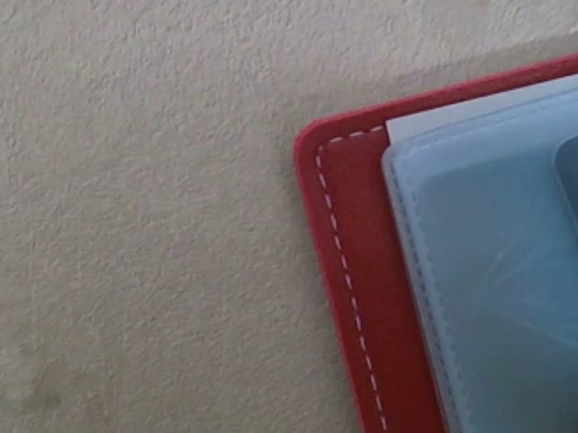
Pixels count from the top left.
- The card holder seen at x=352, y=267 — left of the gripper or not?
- no
